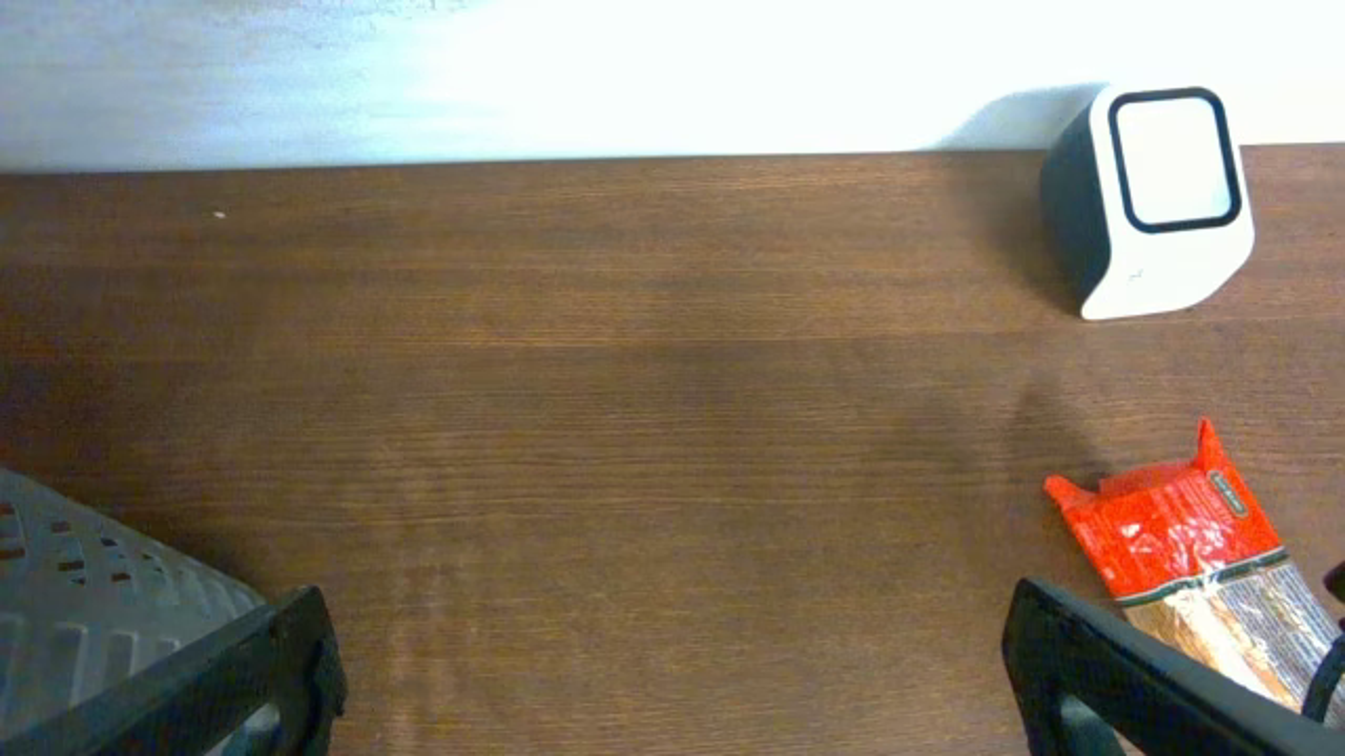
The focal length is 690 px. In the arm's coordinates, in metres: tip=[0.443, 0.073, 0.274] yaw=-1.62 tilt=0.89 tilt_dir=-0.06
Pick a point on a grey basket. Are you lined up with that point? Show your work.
Grey basket: pixel (110, 599)
Going straight down, the gripper lands at: (666, 675)
Gap right in the image ~ -0.179 m
Gap up in the image ~ 0.016 m
Image right, in the arm's axes = (cos(yaw), sin(yaw)) = (cos(-1.62), sin(-1.62)) = (-0.049, -0.999)
Image up, in the arm's axes = (-sin(yaw), cos(yaw)) = (0.999, -0.049)
Move = gap right * image right + gap up * image up = -0.179 * (-0.049, -0.999) + 0.016 * (0.999, -0.049) = (0.025, 0.178) m
Target = tip + move = (0.443, 0.073) + (0.025, 0.178) = (0.468, 0.251) m
Length of the move = sqrt(0.025**2 + 0.178**2) = 0.180 m
Lined up (within 0.02 m)? 0.180 >= 0.02, so no
